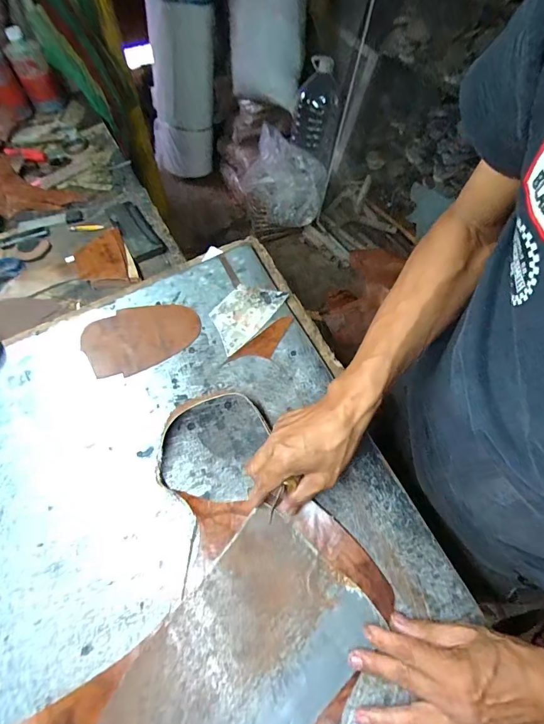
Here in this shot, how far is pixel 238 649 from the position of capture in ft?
1.16

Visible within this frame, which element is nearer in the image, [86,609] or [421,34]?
[86,609]

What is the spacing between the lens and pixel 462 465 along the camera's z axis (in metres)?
0.37

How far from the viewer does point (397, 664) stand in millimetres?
322

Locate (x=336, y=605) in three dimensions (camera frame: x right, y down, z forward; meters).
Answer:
(0.062, 0.236, 0.365)

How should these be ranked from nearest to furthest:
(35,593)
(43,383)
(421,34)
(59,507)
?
1. (35,593)
2. (59,507)
3. (43,383)
4. (421,34)

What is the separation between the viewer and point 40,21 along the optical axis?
2.528ft

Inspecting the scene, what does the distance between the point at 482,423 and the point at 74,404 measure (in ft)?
1.51

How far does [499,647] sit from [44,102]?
125.4cm

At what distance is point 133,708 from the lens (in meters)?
0.33

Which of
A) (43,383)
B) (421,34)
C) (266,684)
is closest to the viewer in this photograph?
(266,684)

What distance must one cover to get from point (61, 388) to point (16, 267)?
270 mm

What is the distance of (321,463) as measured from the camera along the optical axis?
358 mm

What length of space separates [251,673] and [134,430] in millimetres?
278

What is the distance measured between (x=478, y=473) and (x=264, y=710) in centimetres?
28.4

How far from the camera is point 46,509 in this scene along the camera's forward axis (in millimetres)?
424

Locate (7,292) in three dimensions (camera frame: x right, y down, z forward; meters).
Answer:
(-0.415, -0.109, 0.594)

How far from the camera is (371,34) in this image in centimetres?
129.5

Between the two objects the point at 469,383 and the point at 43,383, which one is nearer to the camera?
the point at 469,383

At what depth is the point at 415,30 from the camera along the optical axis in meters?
1.21

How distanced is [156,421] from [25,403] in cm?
17.7

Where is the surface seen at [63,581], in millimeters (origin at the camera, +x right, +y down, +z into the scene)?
(-214, 225, 386)
